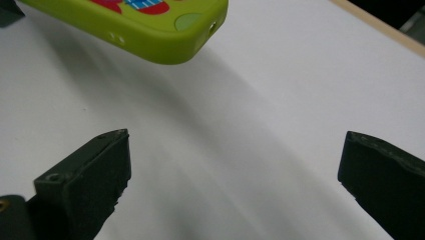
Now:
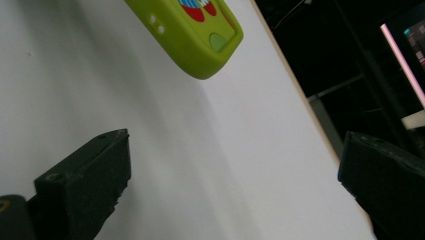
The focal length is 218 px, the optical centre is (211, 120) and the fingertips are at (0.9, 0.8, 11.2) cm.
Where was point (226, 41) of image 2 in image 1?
[201, 14]
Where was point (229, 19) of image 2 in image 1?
out of view
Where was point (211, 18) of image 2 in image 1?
[180, 3]
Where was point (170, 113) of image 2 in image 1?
[204, 109]
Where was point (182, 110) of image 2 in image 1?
[217, 102]
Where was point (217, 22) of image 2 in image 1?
[188, 3]
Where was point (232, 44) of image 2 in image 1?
[209, 13]
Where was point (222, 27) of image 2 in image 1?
[195, 5]
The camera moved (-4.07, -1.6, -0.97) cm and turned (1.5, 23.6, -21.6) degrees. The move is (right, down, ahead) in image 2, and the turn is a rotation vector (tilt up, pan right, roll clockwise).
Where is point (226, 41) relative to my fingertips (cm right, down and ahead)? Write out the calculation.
Same point in image 1: (201, 14)
Lens distortion: small
With the camera's turn undone = (201, 14) rotated by (-1.5, -23.6, 21.6) degrees = (151, 0)
Parallax in x = 151 - 226 = -75 px
Pixels from centre = 151 - 211 = -60 px
Depth = (focal length * move right - pixels from centre * move ahead) / parallax = (218 * (-4.07) - (-60) * (-0.97)) / (-75) = (-887.26 - 58.2) / (-75) = -945.46 / (-75) = 12.6 cm
Right of the camera = (x - centre x) * depth / focal length = (226 - 211) * 12.6 / 218 = 0.9 cm
Down from the camera = (y - centre y) * depth / focal length = (41 - 120) * 12.6 / 218 = -4.6 cm
Offset = (right, down, depth) - fingertips = (0.9, -4.6, 12.6) - (0.9, 0.8, 11.2) = (0.0, -5.4, 1.4) cm
Between the fingers? no
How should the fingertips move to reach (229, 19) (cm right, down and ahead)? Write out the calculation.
Same point in image 1: out of view, so can't triangulate
Depth ≈ 13.5 cm
Right of the camera = (x - centre x) * depth / focal length = (229 - 211) * 13.5 / 218 = 1.1 cm
Down from the camera = (y - centre y) * depth / focal length = (19 - 120) * 13.5 / 218 = -6.3 cm
Offset = (right, down, depth) - fingertips = (1.1, -6.3, 13.5) - (0.9, 0.8, 11.2) = (0.2, -7.1, 2.3) cm
Between the fingers? no
